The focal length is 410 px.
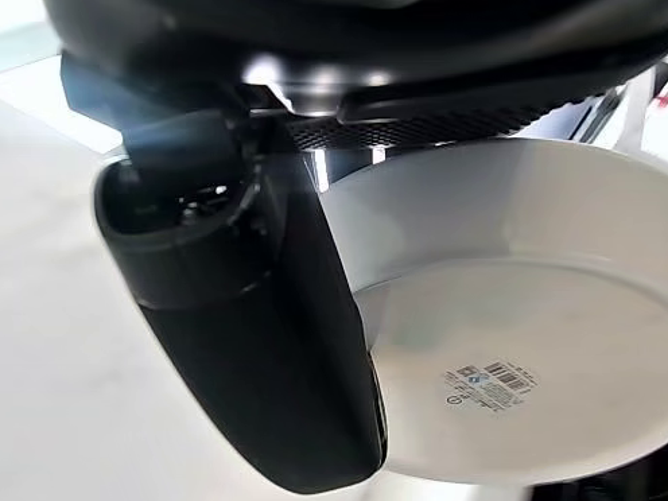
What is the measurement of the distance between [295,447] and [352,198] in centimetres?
5.8

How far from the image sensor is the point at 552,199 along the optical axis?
0.09 m

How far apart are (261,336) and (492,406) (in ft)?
0.32

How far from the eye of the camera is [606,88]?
5.8cm

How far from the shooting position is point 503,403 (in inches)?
4.96

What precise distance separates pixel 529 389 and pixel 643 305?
4.1 cm

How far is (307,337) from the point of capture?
0.214 feet

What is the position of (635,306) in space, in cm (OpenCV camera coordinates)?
(7.4, 1.4, 9.5)

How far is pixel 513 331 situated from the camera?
0.336 ft

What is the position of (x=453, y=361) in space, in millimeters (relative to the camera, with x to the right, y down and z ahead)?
(34, 32, 114)

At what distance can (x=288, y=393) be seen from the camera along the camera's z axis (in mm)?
70

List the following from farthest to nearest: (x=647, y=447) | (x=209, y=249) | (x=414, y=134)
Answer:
1. (x=647, y=447)
2. (x=414, y=134)
3. (x=209, y=249)

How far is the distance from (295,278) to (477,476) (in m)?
0.15

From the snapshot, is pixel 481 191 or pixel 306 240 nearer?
pixel 306 240

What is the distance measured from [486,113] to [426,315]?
51 millimetres

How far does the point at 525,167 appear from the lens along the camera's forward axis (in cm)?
9.2

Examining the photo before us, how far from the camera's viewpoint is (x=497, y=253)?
85mm

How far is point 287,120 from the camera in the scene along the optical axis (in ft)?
0.21

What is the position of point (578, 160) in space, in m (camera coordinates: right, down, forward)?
(0.058, -0.021, 0.093)

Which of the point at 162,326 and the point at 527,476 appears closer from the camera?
the point at 162,326

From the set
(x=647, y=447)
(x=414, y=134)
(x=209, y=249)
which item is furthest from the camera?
(x=647, y=447)

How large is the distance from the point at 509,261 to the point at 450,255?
1.2 cm
